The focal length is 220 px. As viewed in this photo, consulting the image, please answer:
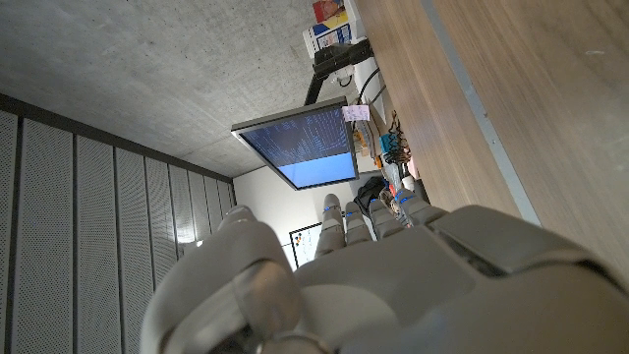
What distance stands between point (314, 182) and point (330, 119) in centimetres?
42.9

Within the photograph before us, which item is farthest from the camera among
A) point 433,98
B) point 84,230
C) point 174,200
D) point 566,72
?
point 174,200

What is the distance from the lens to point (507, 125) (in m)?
0.19

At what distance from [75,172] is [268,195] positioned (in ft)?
5.29

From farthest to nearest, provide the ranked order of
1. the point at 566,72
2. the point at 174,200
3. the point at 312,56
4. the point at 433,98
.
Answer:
the point at 174,200
the point at 312,56
the point at 433,98
the point at 566,72

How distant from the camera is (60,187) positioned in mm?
1145

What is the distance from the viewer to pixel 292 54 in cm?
126.9

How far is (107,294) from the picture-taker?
1.19m

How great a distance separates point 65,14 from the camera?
0.83 meters

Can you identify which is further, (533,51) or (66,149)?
(66,149)

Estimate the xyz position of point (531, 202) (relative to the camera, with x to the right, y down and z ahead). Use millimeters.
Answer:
(186, 11, 188)

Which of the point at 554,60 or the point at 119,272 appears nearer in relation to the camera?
the point at 554,60

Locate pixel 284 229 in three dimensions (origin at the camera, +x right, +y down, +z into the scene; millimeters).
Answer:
(-353, 436, 2479)

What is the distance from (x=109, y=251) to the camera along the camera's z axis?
4.153 ft

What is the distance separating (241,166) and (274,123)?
1984 millimetres

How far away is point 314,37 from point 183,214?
1679mm

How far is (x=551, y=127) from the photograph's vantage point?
150mm

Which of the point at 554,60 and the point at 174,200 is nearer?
the point at 554,60

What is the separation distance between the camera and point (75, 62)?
999 millimetres

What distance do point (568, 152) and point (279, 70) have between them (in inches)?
56.26

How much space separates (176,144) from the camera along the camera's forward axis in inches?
70.46

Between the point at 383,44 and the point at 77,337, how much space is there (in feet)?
5.50

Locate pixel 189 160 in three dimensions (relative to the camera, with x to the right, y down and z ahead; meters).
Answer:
(-1.221, -0.241, 2.106)
